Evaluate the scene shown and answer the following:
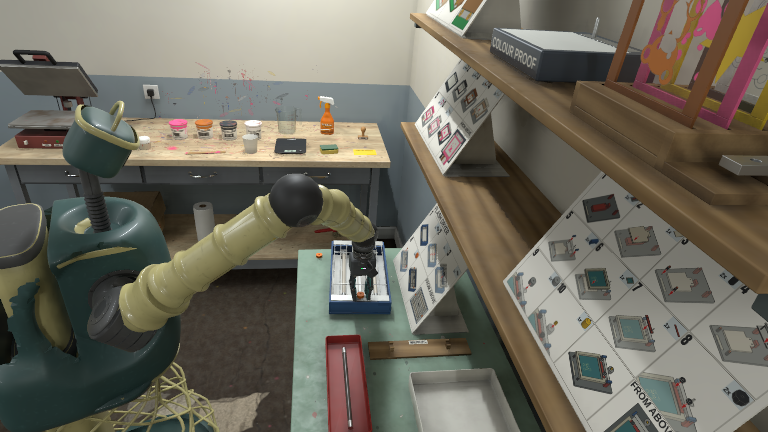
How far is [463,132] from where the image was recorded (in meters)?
1.328

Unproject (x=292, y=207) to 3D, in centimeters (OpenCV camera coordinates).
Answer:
(-18.8, -1.7, 99.3)

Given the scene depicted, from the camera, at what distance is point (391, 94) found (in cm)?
311.6

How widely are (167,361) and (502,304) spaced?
102.3cm

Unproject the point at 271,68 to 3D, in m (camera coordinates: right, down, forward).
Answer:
(-0.685, -0.898, 2.941)

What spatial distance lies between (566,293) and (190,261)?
766mm

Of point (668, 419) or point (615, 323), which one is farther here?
point (615, 323)

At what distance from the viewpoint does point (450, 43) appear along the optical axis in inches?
42.96

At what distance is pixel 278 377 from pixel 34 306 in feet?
4.841

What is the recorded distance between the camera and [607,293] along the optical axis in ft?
2.289

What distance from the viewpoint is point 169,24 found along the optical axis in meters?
2.750

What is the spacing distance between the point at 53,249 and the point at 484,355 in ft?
3.941

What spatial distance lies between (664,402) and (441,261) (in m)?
1.063

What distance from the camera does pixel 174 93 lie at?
9.643 ft

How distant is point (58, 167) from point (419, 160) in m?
2.052

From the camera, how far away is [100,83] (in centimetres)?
285.7

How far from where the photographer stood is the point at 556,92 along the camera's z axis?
746 mm

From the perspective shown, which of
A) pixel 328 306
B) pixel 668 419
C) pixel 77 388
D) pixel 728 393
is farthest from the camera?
pixel 328 306

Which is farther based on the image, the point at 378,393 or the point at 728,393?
the point at 378,393

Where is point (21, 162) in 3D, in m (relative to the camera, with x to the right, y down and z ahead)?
(-1.779, -0.263, 2.370)

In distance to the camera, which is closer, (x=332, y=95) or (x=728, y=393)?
(x=728, y=393)

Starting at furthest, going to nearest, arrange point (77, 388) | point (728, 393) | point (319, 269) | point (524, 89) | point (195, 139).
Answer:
point (195, 139) → point (319, 269) → point (77, 388) → point (524, 89) → point (728, 393)

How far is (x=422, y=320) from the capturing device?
1.555 meters
